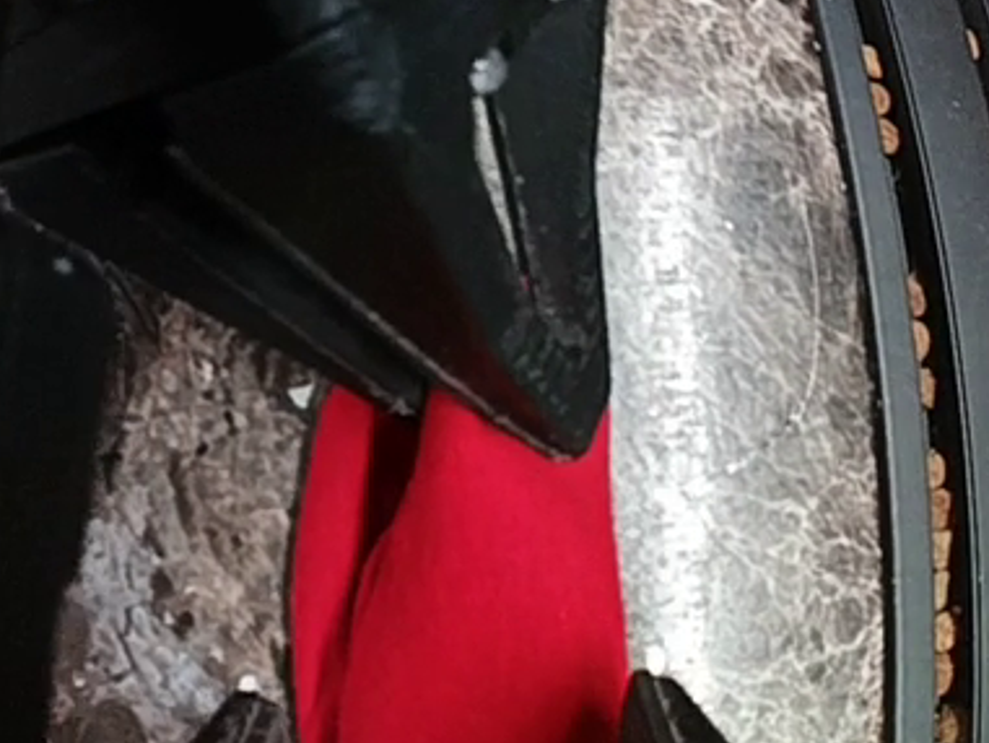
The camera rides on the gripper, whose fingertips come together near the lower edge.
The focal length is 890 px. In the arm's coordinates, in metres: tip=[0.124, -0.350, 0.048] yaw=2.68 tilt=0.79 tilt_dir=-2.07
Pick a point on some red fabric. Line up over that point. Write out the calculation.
Red fabric: at (452, 593)
Spot straight below the gripper: (449, 700)
Error right in the image ≈ 0.000 m
Error up in the image ≈ 0.015 m
Image right, in the arm's axes = (cos(yaw), sin(yaw)) = (cos(2.68), sin(2.68)) = (-0.895, 0.445)
Image up, in the arm's axes = (-sin(yaw), cos(yaw)) = (-0.445, -0.895)
Move = error right × image right + error up × image up = 0.000 × (-0.895, 0.445) + 0.015 × (-0.445, -0.895) = (-0.007, -0.013) m
Target = tip + move = (0.124, -0.350) + (-0.007, -0.013) = (0.117, -0.363) m
Length of the move = √((-0.007)² + (-0.013)²) = 0.015 m
Lined up before the move (within 0.02 m)? 0.015 < 0.02, so yes
